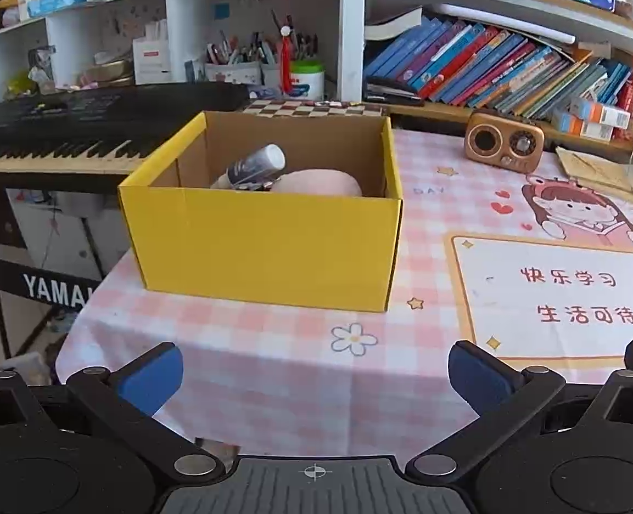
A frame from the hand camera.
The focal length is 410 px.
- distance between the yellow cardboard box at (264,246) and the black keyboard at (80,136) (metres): 0.61
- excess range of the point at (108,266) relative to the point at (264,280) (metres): 0.89
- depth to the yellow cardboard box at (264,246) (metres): 0.34
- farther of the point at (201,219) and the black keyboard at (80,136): black keyboard at (80,136)
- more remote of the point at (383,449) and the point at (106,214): point at (106,214)
